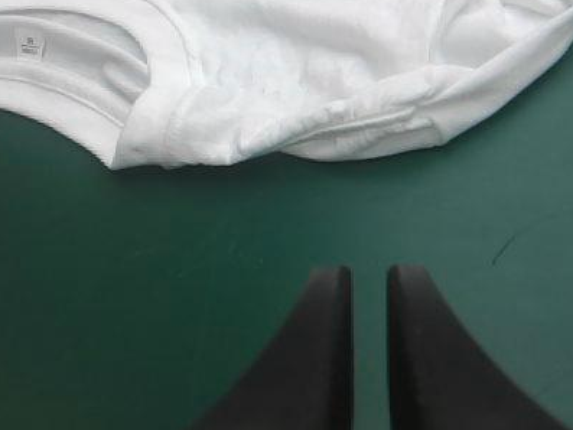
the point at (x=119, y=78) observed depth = 12.8 inches
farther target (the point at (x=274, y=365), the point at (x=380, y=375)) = the point at (x=380, y=375)
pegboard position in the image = not in this picture
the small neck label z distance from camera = 13.7 inches
